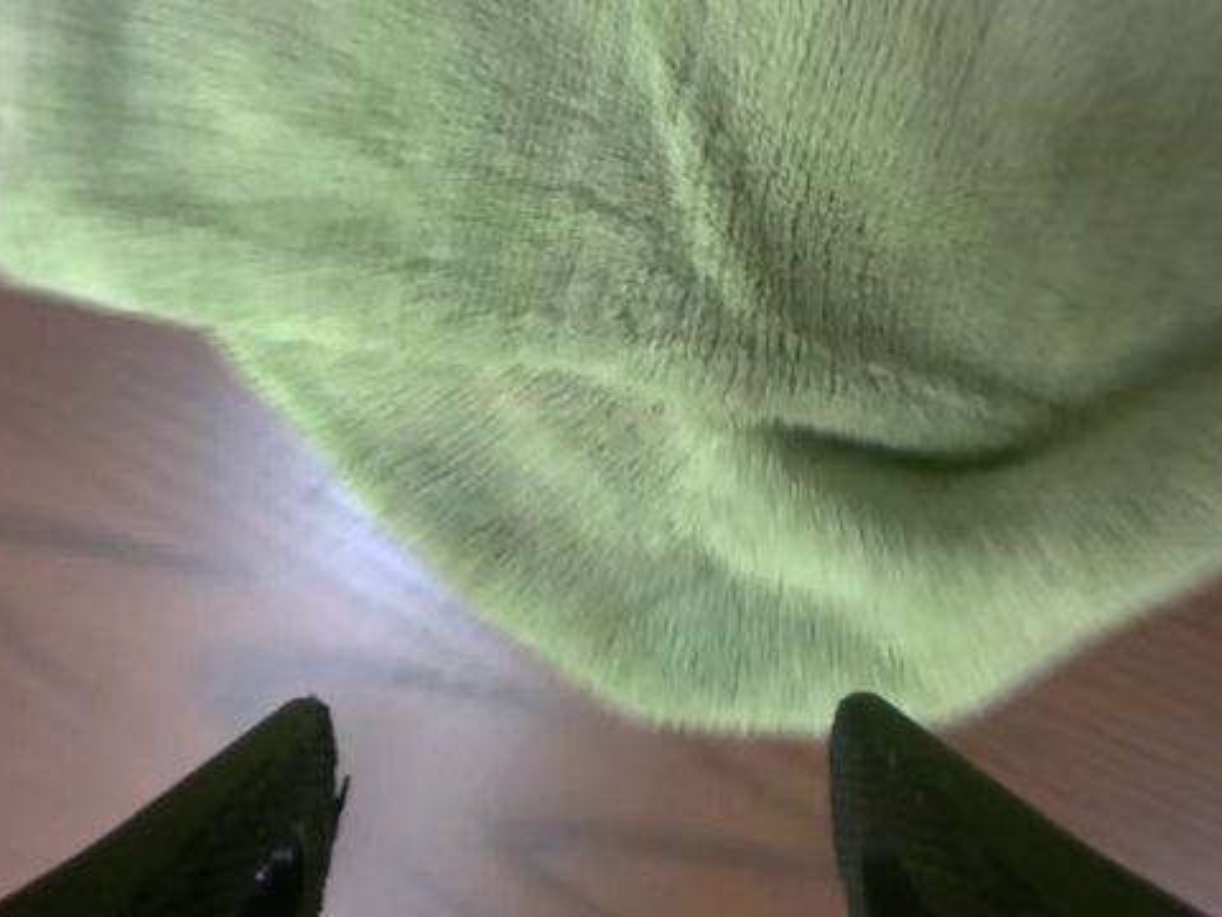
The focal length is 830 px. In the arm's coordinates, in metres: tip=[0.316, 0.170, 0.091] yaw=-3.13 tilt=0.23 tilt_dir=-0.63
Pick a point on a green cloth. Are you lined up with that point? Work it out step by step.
Green cloth: pixel (821, 322)
Where the gripper would land: (655, 490)
Offset right in the picture: about 0.031 m
Offset up in the picture: about 0.039 m
Picture right, in the arm's axes = (cos(yaw), sin(yaw)) = (cos(-3.13), sin(-3.13)) = (-1.000, -0.012)
Picture up, in the arm's axes = (-sin(yaw), cos(yaw)) = (0.012, -1.000)
Move = offset right * picture right + offset up * picture up = 0.031 * (-1.000, -0.012) + 0.039 * (0.012, -1.000) = (-0.031, -0.039) m
New position = tip + move = (0.316, 0.170) + (-0.031, -0.039) = (0.285, 0.131) m
Length of the move = sqrt((-0.031)^2 + (-0.039)^2) = 0.050 m
Lined up (within 0.02 m)? 0.050 >= 0.02, so no
